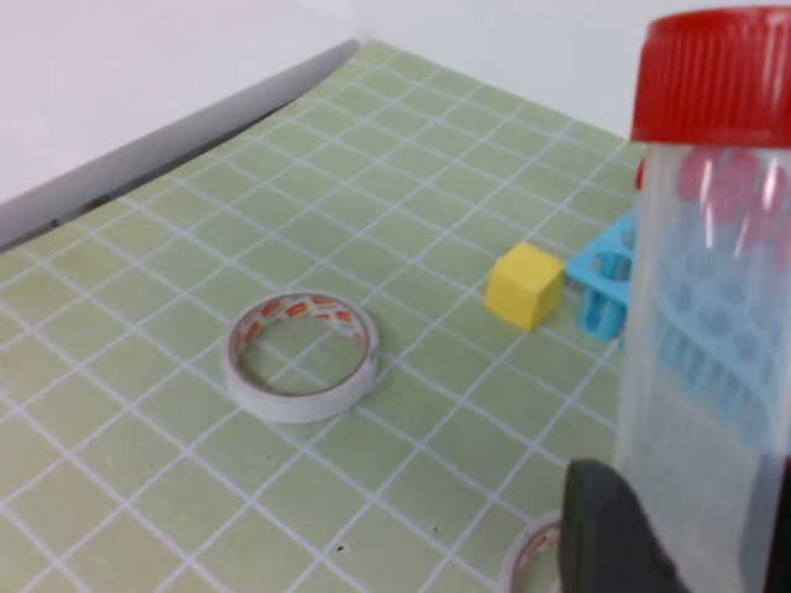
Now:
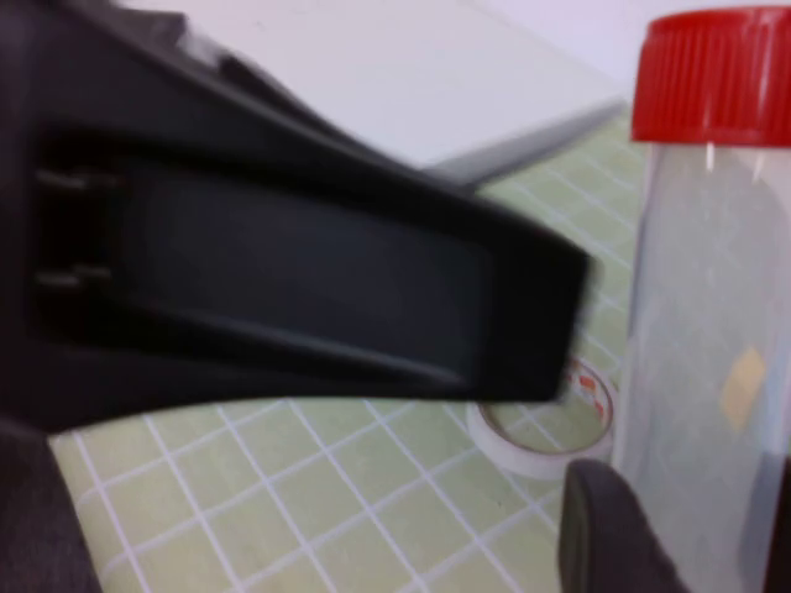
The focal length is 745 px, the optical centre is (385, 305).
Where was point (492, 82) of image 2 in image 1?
[210, 36]
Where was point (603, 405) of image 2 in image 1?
[361, 334]
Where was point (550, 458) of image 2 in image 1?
[316, 398]
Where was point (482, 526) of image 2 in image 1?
[254, 486]
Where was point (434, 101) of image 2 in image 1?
[149, 64]
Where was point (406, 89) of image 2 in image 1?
[116, 56]
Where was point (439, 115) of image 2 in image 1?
[156, 77]
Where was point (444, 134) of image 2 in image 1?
[164, 95]
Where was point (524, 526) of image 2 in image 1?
[297, 474]
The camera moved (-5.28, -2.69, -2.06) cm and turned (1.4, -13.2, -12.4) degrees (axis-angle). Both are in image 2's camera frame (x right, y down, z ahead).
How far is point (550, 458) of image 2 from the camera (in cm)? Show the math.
Match in image 1: (316, 398)
Lens distortion: small
With the camera's turn undone = (316, 398) rotated by (-1.4, 13.2, 12.4) degrees = (467, 418)
Shift in x = 467 - 550 = -83 px
Pixels from centre = 467 - 385 = 82 px
Depth = (focal length * move right - pixels from centre * move ahead) / shift = (745 * (-5.28) - 82 * (-2.06)) / (-83) = (-3933.6 - (-168.92)) / (-83) = -3764.68 / (-83) = 45.4 cm
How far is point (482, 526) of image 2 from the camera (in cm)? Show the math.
Match in image 1: (254, 486)
Lens distortion: small
With the camera's turn undone = (254, 486) rotated by (-1.4, 13.2, 12.4) degrees = (388, 488)
Shift in x = 388 - 482 = -94 px
Pixels from centre = 388 - 385 = 3 px
Depth = (focal length * move right - pixels from centre * move ahead) / shift = (745 * (-5.28) - 3 * (-2.06)) / (-94) = (-3933.6 - (-6.18)) / (-94) = -3927.42 / (-94) = 41.8 cm
